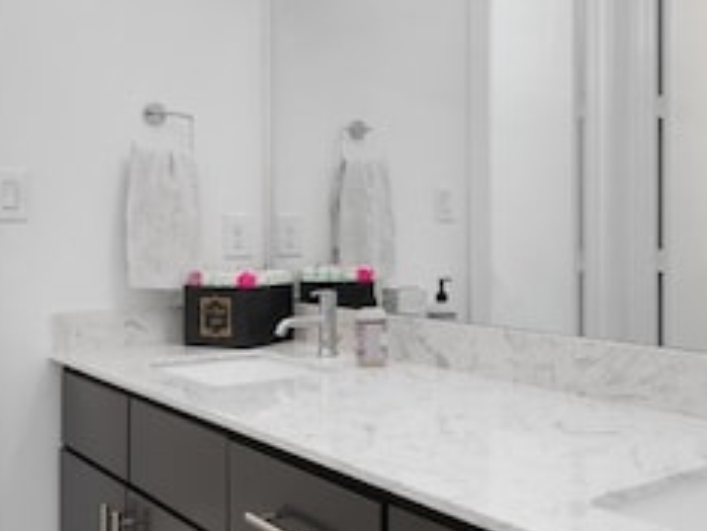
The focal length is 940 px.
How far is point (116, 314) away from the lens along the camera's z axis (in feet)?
7.58

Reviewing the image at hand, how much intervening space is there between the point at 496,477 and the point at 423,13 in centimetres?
122

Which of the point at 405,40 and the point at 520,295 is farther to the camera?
the point at 405,40

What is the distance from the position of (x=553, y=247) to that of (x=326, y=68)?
0.89 meters

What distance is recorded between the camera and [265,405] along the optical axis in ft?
5.05

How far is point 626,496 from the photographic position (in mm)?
991

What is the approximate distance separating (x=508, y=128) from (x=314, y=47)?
0.76 metres

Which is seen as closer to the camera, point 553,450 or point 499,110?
point 553,450

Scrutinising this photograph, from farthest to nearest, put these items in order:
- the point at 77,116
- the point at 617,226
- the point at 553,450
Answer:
the point at 77,116, the point at 617,226, the point at 553,450

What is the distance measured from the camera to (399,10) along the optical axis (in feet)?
6.81

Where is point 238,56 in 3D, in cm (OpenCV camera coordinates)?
(-28, -54, 248)

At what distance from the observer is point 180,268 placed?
2317 millimetres

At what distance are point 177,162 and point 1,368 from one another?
0.59 metres

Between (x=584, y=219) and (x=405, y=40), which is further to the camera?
(x=405, y=40)

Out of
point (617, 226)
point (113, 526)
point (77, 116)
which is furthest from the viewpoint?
point (77, 116)

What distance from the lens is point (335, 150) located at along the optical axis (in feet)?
7.46

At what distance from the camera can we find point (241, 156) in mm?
2492

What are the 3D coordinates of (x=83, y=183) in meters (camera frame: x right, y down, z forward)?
(-0.60, -0.19, 2.28)

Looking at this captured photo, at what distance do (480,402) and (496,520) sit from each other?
64 cm

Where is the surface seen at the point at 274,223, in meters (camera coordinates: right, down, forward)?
(-0.19, -0.11, 2.49)

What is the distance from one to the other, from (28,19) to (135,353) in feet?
2.55

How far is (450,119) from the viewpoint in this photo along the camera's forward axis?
191 cm

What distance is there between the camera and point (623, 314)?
1.51 m
